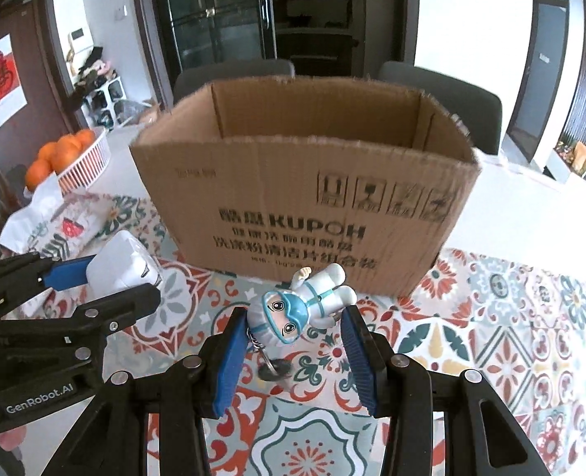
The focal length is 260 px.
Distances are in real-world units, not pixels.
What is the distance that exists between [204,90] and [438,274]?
1.048 ft

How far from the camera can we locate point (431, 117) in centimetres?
18.9

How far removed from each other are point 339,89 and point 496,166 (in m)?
0.40

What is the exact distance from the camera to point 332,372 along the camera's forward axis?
0.19 meters

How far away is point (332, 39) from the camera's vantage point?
2.26m

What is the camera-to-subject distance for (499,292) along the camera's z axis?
0.709ft

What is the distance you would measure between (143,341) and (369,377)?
0.758 ft

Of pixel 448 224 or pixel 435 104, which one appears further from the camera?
pixel 435 104

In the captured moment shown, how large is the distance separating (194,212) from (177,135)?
81mm

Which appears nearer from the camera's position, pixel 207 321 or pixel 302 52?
pixel 207 321

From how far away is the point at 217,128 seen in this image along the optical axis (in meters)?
0.27

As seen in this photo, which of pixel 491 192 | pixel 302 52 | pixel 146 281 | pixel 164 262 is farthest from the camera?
pixel 302 52

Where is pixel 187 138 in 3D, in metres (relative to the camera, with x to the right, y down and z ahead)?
(-0.102, -0.097, 0.220)

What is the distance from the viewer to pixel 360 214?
153 millimetres

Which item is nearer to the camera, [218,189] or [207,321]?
[218,189]

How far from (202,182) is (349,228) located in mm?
103

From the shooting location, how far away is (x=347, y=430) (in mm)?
155

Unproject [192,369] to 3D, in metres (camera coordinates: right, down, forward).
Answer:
(-0.033, 0.042, 0.070)

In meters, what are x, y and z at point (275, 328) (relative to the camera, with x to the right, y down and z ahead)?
(-0.007, 0.037, 0.100)

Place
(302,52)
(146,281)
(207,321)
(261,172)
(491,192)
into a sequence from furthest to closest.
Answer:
(302,52), (491,192), (207,321), (261,172), (146,281)

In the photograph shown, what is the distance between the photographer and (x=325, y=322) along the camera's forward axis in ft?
0.38

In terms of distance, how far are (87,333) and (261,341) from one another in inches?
3.12

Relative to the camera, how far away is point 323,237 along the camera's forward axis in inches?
6.99
